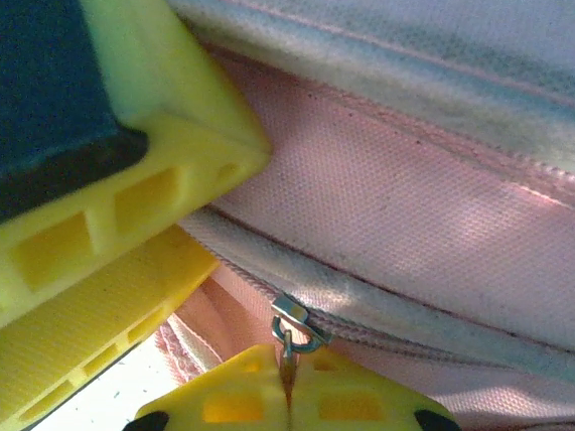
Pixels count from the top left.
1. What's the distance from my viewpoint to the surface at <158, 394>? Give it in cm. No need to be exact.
18 cm
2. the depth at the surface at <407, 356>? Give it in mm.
76 mm
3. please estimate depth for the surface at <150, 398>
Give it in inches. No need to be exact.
7 in
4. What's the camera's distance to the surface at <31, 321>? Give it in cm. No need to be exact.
7 cm
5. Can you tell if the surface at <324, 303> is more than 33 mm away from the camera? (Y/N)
Y
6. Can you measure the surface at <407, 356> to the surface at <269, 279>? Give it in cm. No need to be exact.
3 cm
